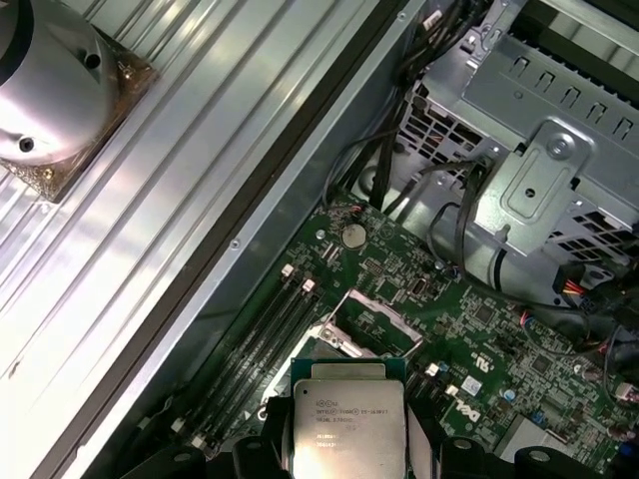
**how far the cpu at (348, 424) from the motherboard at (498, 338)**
21.9 cm

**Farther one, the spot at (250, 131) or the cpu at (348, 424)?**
The spot at (250, 131)

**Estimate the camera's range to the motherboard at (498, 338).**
31.6 cm

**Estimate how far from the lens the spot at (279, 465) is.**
9.6 cm

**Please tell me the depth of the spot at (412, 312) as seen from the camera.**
32.2 cm

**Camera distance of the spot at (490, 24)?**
22.6 cm

